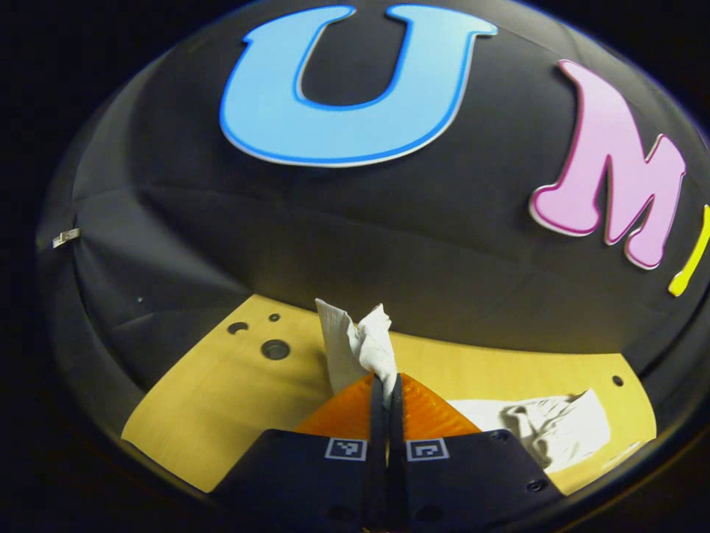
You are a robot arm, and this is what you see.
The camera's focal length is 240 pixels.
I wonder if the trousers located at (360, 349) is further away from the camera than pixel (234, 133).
Nope.
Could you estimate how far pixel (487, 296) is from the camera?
Approximately 11.9 in.
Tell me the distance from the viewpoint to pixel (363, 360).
Approximately 5.5 in.
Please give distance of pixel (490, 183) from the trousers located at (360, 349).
They're about 8.6 in apart.
